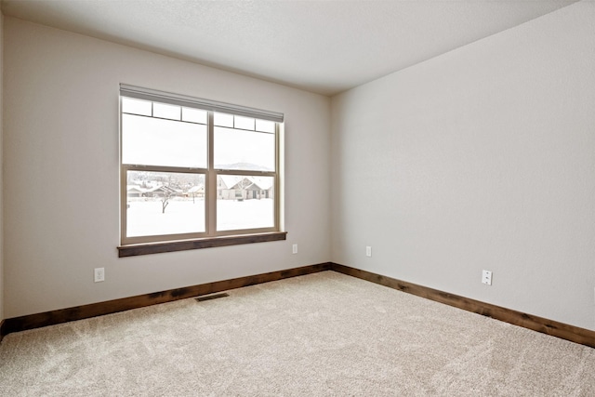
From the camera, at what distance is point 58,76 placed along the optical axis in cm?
268

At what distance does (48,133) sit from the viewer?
2.64 m

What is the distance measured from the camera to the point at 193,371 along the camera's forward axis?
1959 millimetres

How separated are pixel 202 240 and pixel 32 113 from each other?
1803mm

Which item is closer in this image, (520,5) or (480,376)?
(480,376)

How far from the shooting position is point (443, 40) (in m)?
2.90

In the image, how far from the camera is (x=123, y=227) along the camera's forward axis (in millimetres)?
3049

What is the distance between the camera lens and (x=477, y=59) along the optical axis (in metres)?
2.92

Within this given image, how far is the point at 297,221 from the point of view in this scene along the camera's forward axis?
14.0ft

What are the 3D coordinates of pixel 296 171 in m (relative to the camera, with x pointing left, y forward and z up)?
(0.02, 4.25, 0.36)

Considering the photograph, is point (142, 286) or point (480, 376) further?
point (142, 286)

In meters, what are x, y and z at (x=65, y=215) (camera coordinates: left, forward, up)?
(1.95, 2.71, -0.14)

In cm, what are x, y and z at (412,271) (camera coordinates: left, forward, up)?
(-125, 350, -80)

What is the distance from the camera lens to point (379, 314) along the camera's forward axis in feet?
9.44

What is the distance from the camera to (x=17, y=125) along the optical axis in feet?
8.25

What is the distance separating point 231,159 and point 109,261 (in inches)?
64.2

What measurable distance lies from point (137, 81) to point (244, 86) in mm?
1165

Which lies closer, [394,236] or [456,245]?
[456,245]

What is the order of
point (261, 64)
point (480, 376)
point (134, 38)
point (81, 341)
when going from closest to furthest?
1. point (480, 376)
2. point (81, 341)
3. point (134, 38)
4. point (261, 64)

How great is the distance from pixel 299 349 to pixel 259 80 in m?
3.00

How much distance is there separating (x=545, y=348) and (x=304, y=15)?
2.98 m

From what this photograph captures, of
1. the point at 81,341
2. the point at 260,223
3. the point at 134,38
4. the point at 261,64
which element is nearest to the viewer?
the point at 81,341

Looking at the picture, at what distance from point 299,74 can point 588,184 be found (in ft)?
9.28
